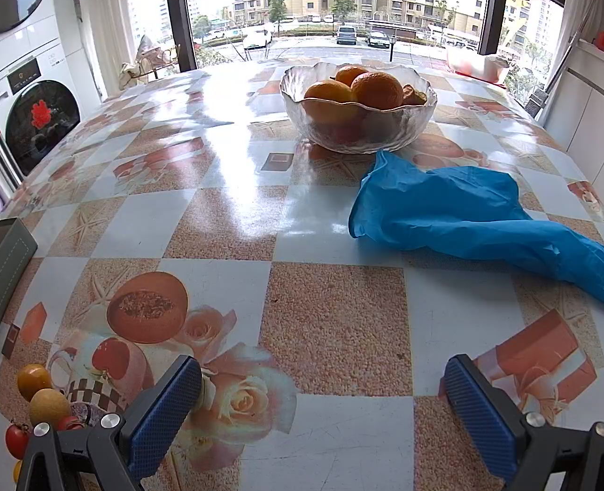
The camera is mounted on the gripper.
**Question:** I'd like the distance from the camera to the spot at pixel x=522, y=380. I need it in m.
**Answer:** Its depth is about 0.092 meters.

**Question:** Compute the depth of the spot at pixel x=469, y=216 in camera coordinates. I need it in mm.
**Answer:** It's roughly 147 millimeters from the lens.

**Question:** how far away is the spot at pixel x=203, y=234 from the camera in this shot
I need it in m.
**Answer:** The spot at pixel x=203, y=234 sits about 0.162 meters away.

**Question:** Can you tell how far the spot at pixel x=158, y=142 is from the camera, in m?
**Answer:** About 0.255 meters.

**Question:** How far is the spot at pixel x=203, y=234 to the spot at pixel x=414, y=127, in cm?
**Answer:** ~15.9 centimeters

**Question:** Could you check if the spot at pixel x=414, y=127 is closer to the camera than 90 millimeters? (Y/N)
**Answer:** N

